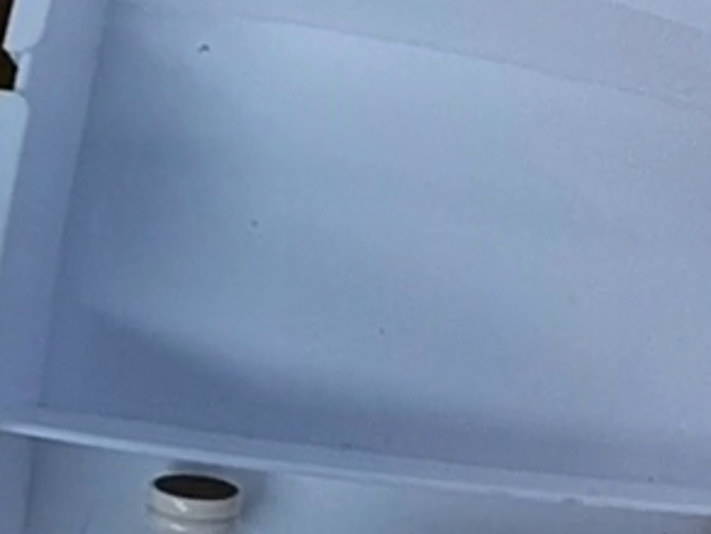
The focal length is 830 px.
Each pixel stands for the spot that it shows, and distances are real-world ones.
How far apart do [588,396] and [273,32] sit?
91mm

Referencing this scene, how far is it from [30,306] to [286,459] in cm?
4.8

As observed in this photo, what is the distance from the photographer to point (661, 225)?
159mm

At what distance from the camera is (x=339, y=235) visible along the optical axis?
0.150 meters

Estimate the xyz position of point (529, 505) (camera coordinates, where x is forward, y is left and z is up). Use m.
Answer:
(0.149, -0.033, -0.044)

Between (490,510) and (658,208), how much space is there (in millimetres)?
68

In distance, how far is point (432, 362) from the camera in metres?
0.149

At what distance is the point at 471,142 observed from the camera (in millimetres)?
155

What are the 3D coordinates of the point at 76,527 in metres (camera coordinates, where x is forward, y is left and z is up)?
(0.137, 0.050, -0.047)

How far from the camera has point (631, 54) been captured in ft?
0.481

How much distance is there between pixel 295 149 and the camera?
15.0 centimetres

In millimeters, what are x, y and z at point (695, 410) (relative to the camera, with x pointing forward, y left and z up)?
(156, -69, -28)

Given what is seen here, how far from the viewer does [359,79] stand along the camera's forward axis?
6.05 inches

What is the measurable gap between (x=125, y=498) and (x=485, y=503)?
2.59 inches

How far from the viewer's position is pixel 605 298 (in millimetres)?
156

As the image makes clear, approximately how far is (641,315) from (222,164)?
0.280 ft

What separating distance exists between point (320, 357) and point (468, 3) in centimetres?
6.7

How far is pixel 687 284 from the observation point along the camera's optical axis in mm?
159
